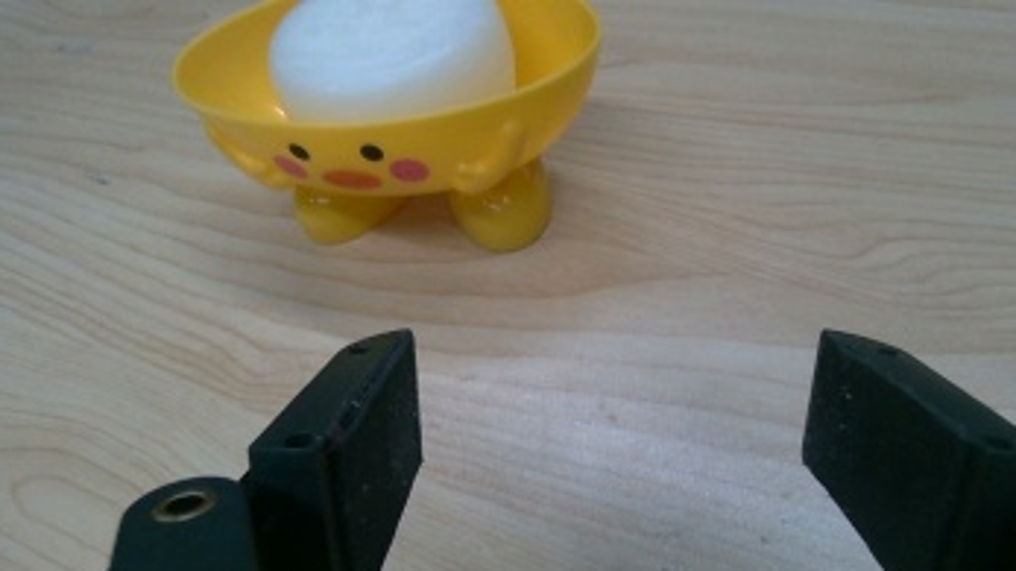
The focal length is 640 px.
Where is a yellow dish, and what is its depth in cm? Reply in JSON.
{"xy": [464, 153], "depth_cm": 16.1}
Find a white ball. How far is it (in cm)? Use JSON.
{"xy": [373, 60], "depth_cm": 16.0}
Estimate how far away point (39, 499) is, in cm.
17.5
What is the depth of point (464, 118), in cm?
15.2
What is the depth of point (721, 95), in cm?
22.8
